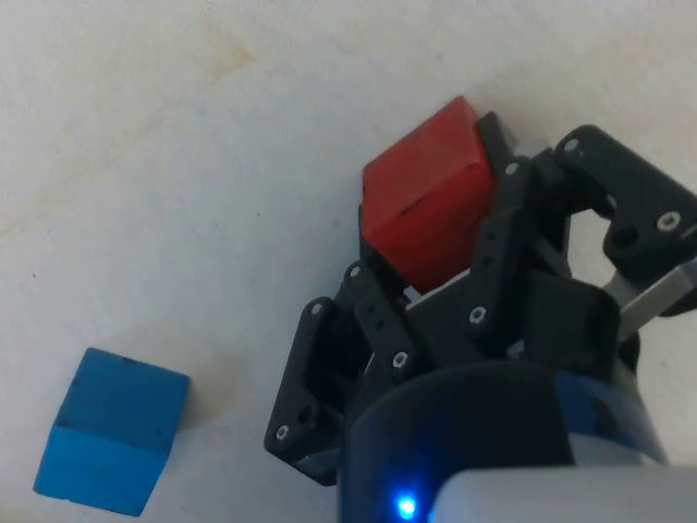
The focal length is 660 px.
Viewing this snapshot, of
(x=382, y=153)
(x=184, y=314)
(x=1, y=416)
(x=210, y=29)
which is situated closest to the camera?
(x=210, y=29)

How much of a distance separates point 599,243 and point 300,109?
142mm

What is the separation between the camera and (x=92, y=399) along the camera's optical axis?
0.29 metres

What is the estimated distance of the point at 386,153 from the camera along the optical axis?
25.9 cm

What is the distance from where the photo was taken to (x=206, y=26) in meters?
0.23

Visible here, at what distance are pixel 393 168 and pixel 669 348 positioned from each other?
0.576ft

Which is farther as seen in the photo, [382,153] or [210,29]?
[382,153]

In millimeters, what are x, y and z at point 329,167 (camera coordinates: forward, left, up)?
(266, 9, 43)

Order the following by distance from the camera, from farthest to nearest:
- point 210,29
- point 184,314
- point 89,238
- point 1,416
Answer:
point 1,416, point 184,314, point 89,238, point 210,29

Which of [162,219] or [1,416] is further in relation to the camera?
[1,416]

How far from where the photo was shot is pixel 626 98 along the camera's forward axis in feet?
0.83

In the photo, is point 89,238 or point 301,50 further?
point 89,238

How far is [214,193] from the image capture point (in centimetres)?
27.2

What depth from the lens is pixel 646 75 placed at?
249 mm

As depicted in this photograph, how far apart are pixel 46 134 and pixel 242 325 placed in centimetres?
11.6

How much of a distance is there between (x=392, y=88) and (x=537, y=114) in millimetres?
57

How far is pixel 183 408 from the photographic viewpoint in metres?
0.34

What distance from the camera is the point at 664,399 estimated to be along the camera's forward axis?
1.138 feet

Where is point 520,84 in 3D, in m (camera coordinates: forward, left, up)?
(0.249, -0.063, 0.071)

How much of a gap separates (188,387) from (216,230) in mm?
91

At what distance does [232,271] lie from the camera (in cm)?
29.4

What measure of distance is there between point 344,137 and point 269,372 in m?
0.13

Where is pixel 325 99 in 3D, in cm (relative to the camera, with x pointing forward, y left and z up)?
(25.0, 1.0, 6.6)
